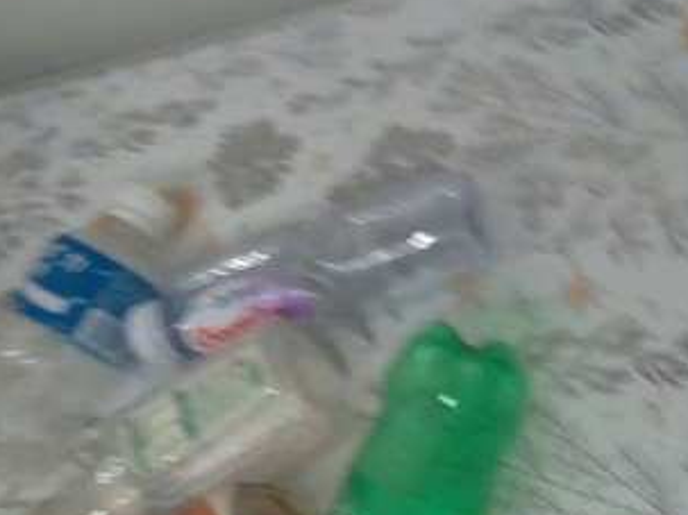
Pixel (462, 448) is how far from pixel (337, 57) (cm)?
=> 28.2 centimeters.
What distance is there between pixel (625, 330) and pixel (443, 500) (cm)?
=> 12.0 centimeters.
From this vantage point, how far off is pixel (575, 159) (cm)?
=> 44.6 centimeters.
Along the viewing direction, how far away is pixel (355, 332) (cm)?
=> 44.7 centimeters.
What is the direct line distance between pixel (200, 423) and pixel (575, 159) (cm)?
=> 22.2 centimeters.
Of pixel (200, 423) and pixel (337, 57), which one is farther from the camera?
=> Pixel (337, 57).
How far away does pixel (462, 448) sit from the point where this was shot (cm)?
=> 34.8 centimeters.
